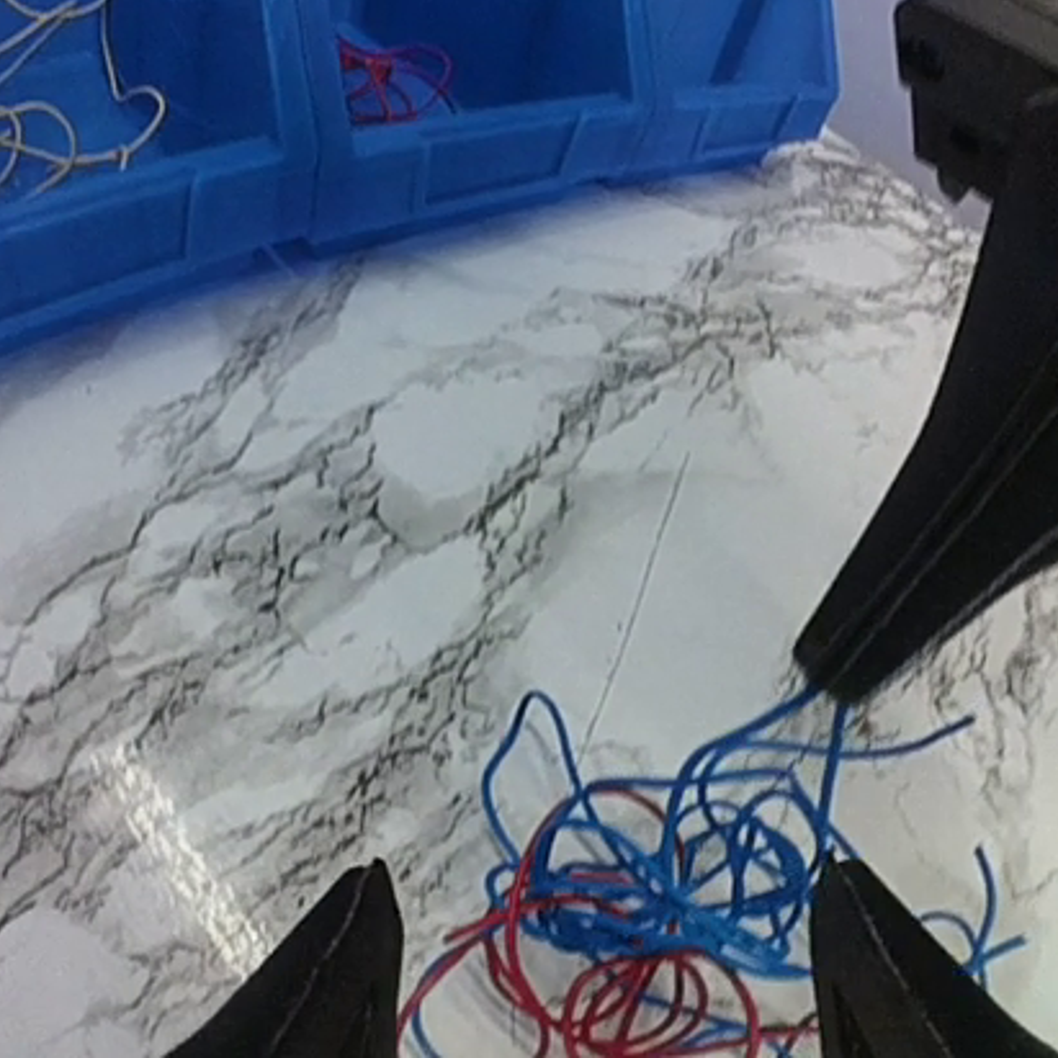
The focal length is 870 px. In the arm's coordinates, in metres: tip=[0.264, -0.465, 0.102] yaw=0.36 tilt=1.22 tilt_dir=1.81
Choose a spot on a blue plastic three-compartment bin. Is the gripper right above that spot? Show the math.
Blue plastic three-compartment bin: at (624, 39)
Where the gripper would land: (478, 1004)
Offset right in the image ≈ 0.014 m
Offset up in the image ≈ 0.315 m
Image right, in the arm's axes = (cos(yaw), sin(yaw)) = (cos(0.36), sin(0.36)) = (0.936, 0.352)
Image up, in the arm's axes = (-sin(yaw), cos(yaw)) = (-0.352, 0.936)
Move = offset right × image right + offset up × image up = 0.014 × (0.936, 0.352) + 0.315 × (-0.352, 0.936) = (-0.098, 0.300) m
Target = tip + move = (0.264, -0.465) + (-0.098, 0.300) = (0.166, -0.165) m
Length of the move = √((-0.098)² + 0.300²) = 0.316 m
Lined up (within 0.02 m)? 0.316 ≥ 0.02, so no
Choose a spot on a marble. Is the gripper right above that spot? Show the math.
Marble: at (160, 619)
Where the gripper would land: (478, 1004)
Offset right in the image ≈ -0.085 m
Offset up in the image ≈ 0.080 m
Image right, in the arm's axes = (cos(yaw), sin(yaw)) = (cos(0.36), sin(0.36)) = (0.936, 0.352)
Image up, in the arm's axes = (-sin(yaw), cos(yaw)) = (-0.352, 0.936)
Move = offset right × image right + offset up × image up = -0.085 × (0.936, 0.352) + 0.080 × (-0.352, 0.936) = (-0.108, 0.045) m
Target = tip + move = (0.264, -0.465) + (-0.108, 0.045) = (0.156, -0.420) m
Length of the move = √((-0.108)² + 0.045²) = 0.117 m
Lined up (within 0.02 m)? 0.117 ≥ 0.02, so no
